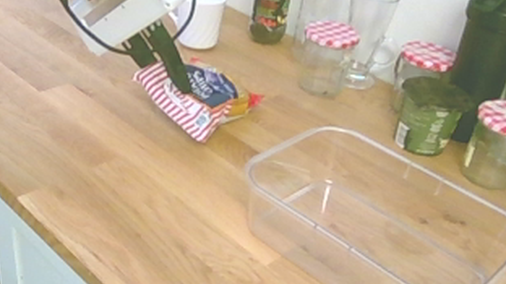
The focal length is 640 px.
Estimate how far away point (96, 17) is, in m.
0.83
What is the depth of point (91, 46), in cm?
87.1
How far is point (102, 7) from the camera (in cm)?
80.4
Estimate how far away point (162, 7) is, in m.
0.73
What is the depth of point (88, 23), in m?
0.85
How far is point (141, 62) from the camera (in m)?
0.84
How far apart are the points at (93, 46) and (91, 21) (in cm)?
3.8
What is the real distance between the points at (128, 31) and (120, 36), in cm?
2.1
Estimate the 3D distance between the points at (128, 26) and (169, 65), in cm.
6.9
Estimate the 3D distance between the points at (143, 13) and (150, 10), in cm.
1.4
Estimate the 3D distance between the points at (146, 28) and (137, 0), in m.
0.04
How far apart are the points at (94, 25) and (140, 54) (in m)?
0.07
